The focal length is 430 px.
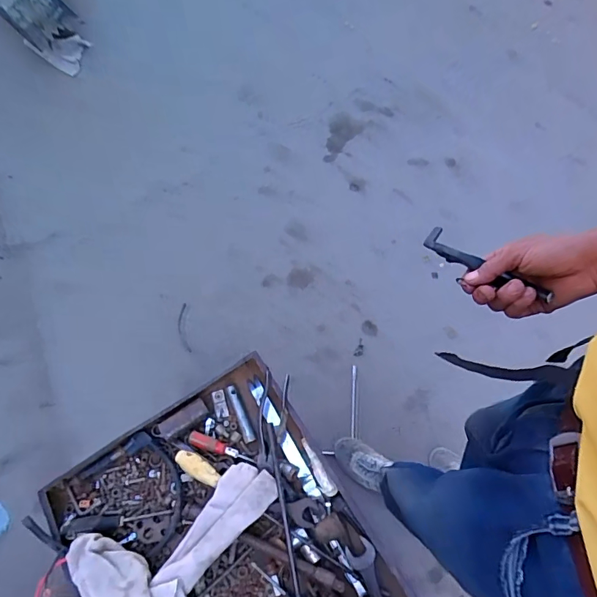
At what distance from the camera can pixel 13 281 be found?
146.1 cm

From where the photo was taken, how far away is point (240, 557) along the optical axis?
24.30 inches

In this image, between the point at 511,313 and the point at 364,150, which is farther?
the point at 364,150

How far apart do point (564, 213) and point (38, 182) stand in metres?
2.041

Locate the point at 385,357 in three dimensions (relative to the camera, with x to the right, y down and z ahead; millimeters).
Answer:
(282, 192, 1386)

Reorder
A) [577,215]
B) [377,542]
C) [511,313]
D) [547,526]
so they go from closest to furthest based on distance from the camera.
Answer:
[547,526] → [511,313] → [377,542] → [577,215]

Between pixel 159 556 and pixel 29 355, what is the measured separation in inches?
41.34

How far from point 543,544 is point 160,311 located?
4.253 ft

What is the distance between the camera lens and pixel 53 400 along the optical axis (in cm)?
137.7

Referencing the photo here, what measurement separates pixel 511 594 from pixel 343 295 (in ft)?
3.724

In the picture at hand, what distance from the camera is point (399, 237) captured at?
1598 mm

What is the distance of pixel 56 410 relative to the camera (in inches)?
54.15

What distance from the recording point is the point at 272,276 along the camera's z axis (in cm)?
149.0

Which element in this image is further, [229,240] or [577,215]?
[577,215]

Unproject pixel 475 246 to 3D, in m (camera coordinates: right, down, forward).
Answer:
(0.691, -0.202, 1.661)

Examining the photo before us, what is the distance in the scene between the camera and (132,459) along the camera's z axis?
67.8 cm

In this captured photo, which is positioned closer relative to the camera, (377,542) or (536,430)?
(536,430)

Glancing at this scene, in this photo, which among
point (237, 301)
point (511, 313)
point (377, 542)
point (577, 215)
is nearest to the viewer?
point (511, 313)

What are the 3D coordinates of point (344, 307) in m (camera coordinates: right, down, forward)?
(0.158, 0.033, 1.477)

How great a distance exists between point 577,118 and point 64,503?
6.879ft

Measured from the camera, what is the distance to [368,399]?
4.338 ft

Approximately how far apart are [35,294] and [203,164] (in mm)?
754

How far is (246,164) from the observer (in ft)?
5.314
